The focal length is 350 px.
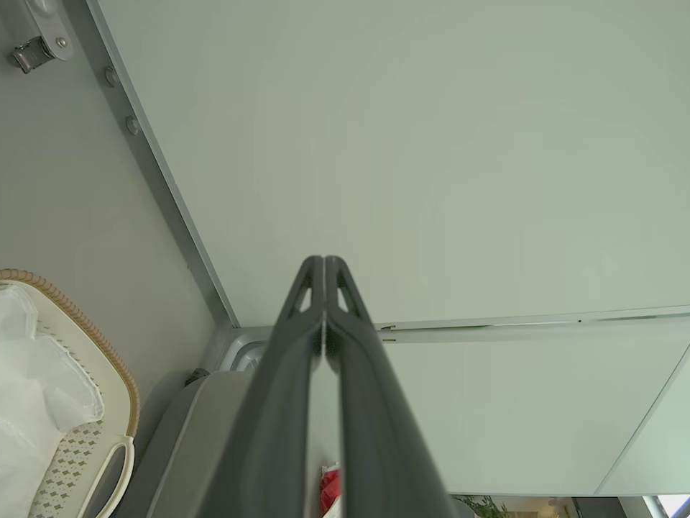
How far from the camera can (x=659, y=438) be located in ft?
3.454

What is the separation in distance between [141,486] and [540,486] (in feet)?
4.330

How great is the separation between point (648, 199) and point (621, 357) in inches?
17.29

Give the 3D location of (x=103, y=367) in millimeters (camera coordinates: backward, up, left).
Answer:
(-424, -141, 311)

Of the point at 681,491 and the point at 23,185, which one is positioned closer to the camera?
the point at 23,185

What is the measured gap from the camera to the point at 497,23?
1.655ft

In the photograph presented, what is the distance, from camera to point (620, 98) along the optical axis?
54.8 centimetres

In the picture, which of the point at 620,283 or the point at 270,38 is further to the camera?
the point at 620,283

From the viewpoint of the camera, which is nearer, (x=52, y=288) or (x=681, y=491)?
(x=52, y=288)

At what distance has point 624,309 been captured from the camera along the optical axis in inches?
31.30

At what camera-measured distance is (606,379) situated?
3.073 ft

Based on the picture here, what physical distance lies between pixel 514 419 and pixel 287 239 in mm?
860

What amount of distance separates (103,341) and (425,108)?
0.583 meters

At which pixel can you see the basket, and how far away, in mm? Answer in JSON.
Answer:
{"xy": [97, 375], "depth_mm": 429}

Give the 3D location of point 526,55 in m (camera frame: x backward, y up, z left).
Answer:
(-0.525, 0.303, -0.269)

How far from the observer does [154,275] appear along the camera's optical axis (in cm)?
71.4

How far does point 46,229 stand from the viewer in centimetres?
47.7

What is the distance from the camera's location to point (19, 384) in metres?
0.380
